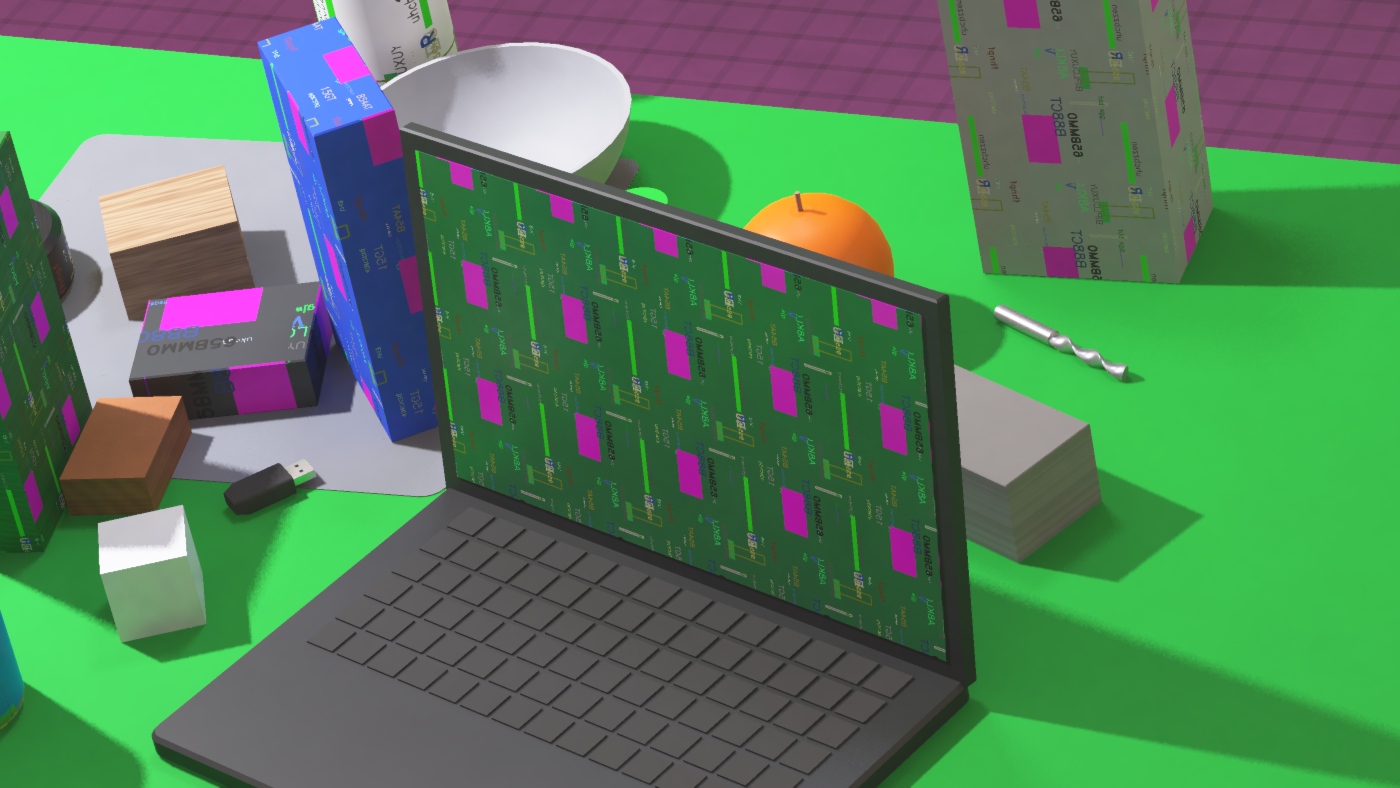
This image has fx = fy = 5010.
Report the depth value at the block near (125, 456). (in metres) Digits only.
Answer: 2.38
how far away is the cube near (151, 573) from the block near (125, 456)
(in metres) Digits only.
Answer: 0.12
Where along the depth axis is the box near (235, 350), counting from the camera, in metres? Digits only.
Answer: 2.43
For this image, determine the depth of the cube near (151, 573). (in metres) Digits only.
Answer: 2.28
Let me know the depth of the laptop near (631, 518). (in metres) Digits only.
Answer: 2.25
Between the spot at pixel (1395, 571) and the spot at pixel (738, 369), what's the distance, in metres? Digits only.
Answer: 0.30
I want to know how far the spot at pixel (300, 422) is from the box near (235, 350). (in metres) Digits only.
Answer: 0.05
